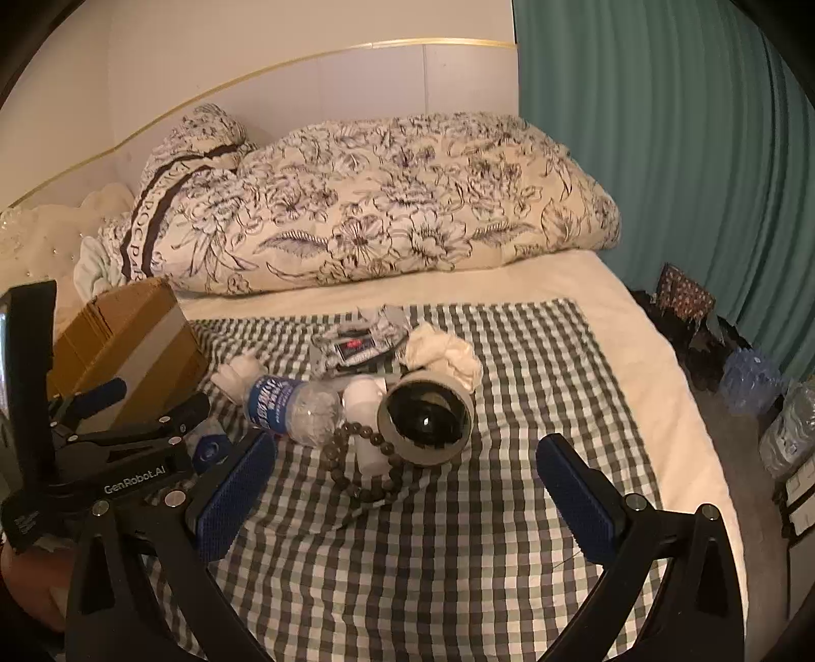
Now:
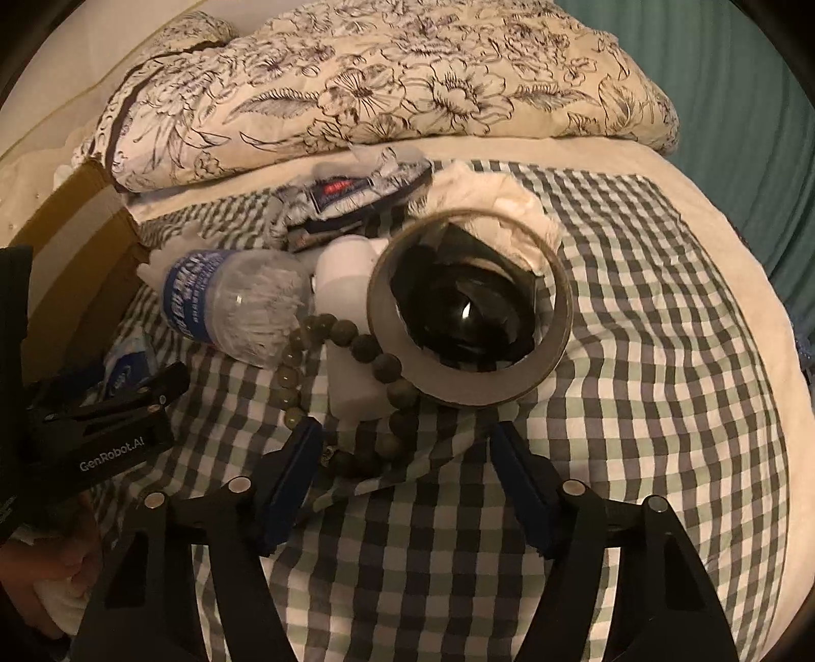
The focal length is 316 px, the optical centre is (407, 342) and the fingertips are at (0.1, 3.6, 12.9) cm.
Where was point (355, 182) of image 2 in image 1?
[364, 341]
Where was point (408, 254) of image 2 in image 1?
[396, 390]
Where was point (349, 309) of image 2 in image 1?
[366, 419]
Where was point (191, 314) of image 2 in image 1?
[273, 417]
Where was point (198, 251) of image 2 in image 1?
[270, 377]
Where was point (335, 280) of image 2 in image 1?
[358, 404]
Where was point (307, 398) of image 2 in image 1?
[343, 464]
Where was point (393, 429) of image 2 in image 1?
[390, 477]
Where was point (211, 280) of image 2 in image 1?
[288, 401]
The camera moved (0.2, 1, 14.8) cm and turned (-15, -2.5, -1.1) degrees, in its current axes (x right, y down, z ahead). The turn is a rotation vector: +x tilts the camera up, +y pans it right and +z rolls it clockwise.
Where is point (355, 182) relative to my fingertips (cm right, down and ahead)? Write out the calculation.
Same point in image 1: (364, 341)
Lens distortion: too large to triangulate
Estimated depth ~ 17.3 cm
Right of the camera ~ -3.1 cm
Down from the camera ~ -9.8 cm
From the fingertips = (right, down, depth) - fingertips = (-3.1, -9.8, 17.3) - (0.1, 3.6, 12.9) = (-3.2, -13.4, 4.4) cm
Between the fingers? no
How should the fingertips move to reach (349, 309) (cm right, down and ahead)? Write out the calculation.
Same point in image 1: (366, 419)
Lens distortion: small
With the camera's turn undone = (366, 419) rotated by (15, 2.5, 1.1) degrees = (380, 334)
Shift in x = 380 - 349 = 31 px
Pixels from centre = 380 - 407 = -27 px
Depth = (focal length * move right - pixels from centre * move ahead) / shift = (316 * 0.2 - (-27) * 14.8) / 31 = (63.2 - (-399.6)) / 31 = 462.8 / 31 = 14.9 cm
Right of the camera = (x - centre x) * depth / focal length = (349 - 407) * 14.9 / 316 = -2.7 cm
Down from the camera = (y - centre y) * depth / focal length = (309 - 342) * 14.9 / 316 = -1.6 cm
From the fingertips = (right, down, depth) - fingertips = (-2.7, -1.6, 14.9) - (0.1, 3.6, 12.9) = (-2.8, -5.2, 2.0) cm
Between the fingers? no
